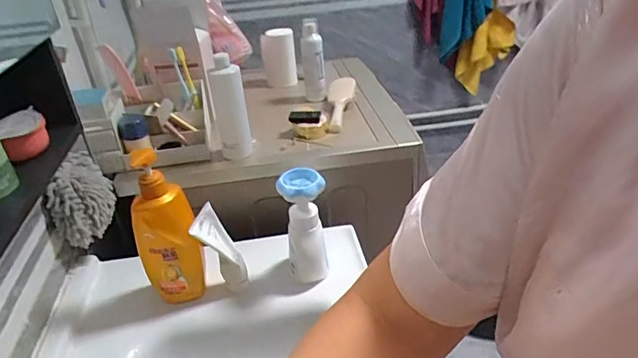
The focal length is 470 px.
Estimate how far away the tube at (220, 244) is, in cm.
77.0
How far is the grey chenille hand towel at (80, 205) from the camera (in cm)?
81.1
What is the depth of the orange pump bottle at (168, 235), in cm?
72.2
